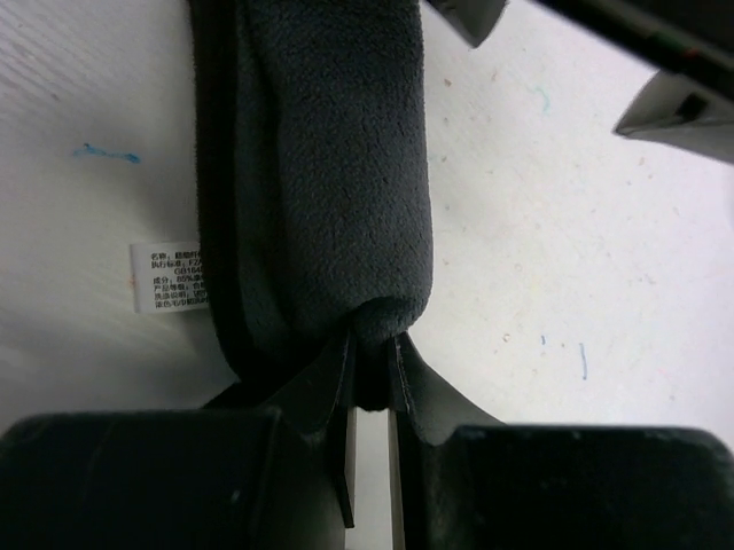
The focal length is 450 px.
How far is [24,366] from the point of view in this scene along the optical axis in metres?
0.117

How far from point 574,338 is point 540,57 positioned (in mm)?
153

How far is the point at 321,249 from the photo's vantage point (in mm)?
123

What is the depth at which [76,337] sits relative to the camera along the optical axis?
0.123 metres

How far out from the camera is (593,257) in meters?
0.264

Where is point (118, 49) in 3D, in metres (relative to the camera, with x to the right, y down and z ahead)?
(-0.071, -0.064, 0.122)

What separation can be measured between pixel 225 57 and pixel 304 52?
0.024 metres

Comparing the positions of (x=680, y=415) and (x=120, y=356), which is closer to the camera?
(x=120, y=356)

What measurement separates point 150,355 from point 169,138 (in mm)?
65

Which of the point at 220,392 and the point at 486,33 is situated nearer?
the point at 486,33

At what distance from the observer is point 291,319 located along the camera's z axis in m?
0.131

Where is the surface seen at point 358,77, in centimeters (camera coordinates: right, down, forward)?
(-0.5, -5.5, 12.1)

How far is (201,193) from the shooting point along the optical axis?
0.135 meters

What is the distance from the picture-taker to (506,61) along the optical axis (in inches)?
8.22

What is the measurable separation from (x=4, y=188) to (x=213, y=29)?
0.070 m

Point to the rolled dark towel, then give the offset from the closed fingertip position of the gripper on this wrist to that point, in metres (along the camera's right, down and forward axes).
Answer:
(332, 171), offset (-0.010, -0.048, -0.028)

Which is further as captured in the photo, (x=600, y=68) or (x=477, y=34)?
(x=600, y=68)

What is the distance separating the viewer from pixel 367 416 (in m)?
0.182
